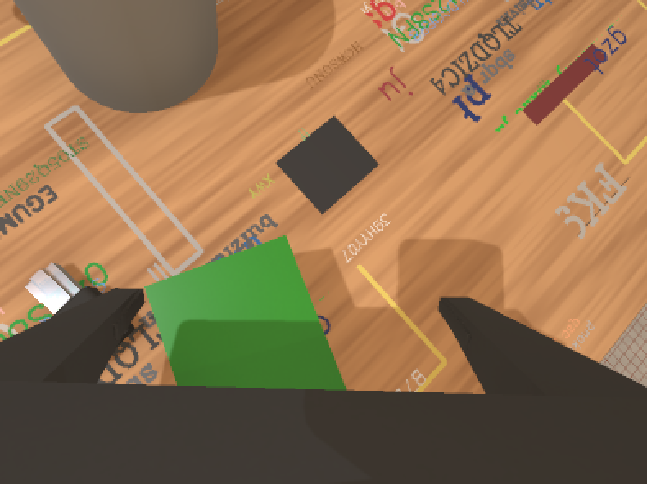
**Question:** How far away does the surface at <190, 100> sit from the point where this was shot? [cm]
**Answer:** 16.0

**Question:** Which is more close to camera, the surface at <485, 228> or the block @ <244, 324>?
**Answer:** block @ <244, 324>

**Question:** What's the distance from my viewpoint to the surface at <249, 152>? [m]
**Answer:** 0.163

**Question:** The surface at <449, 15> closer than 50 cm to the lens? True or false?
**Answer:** True.

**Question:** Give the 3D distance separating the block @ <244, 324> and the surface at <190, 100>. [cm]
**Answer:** 10.8

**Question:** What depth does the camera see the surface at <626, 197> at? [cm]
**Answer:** 20.2

